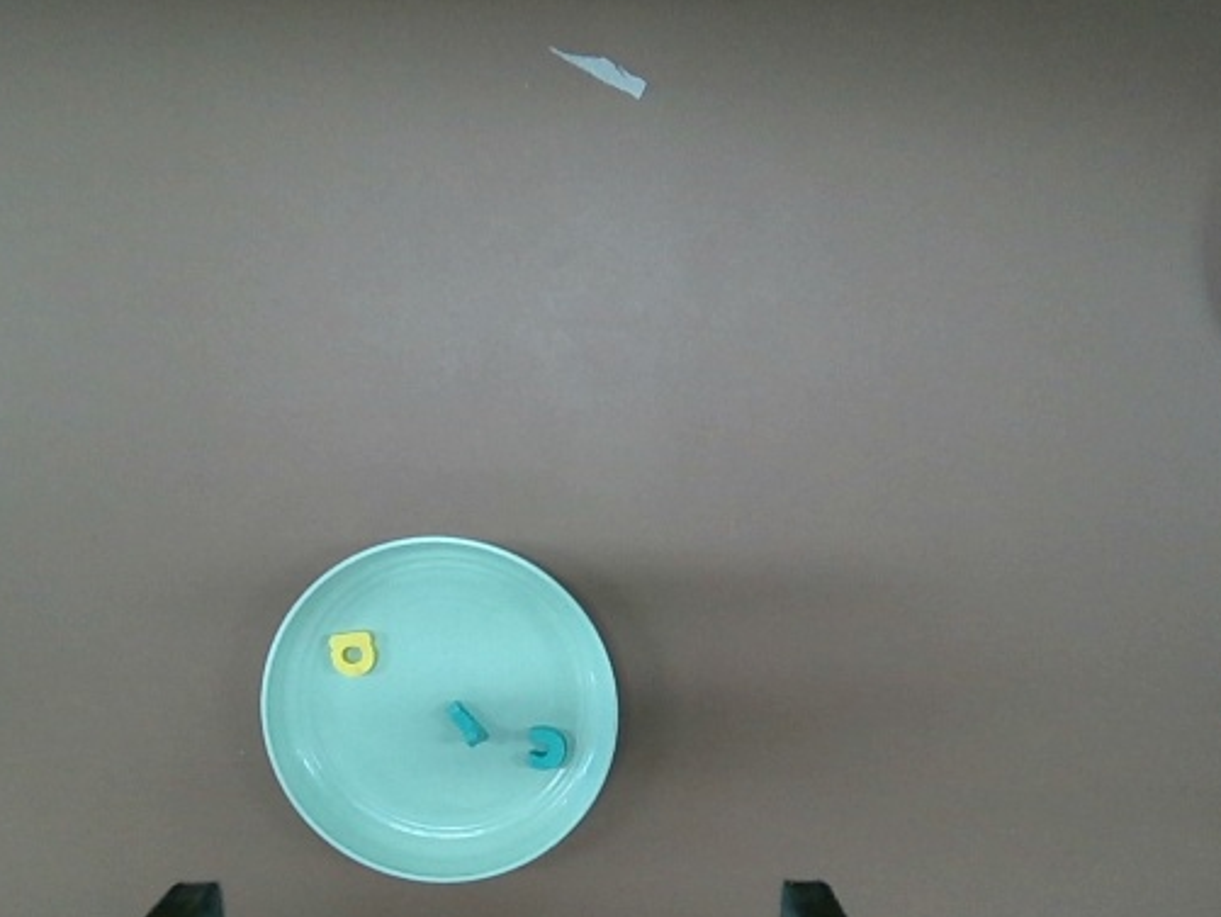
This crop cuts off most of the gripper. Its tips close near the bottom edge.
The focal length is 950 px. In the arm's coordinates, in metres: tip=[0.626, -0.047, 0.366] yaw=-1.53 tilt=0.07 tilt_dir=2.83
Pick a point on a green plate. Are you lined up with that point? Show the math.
Green plate: pixel (468, 621)
Spot straight below the gripper: (563, 552)
Gap right in the picture: about -0.054 m
Gap up in the picture: about -0.038 m
Picture right, in the arm's axes = (cos(yaw), sin(yaw)) = (cos(-1.53), sin(-1.53)) = (0.041, -0.999)
Picture up, in the arm's axes = (-sin(yaw), cos(yaw)) = (0.999, 0.041)
Move = gap right * picture right + gap up * picture up = -0.054 * (0.041, -0.999) + (-0.038) * (0.999, 0.041) = (-0.040, 0.052) m
Target = tip + move = (0.626, -0.047) + (-0.040, 0.052) = (0.586, 0.005) m
Distance to move = sqrt((-0.040)^2 + 0.052^2) = 0.066 m
Lined up (within 0.02 m)? 0.066 >= 0.02, so no
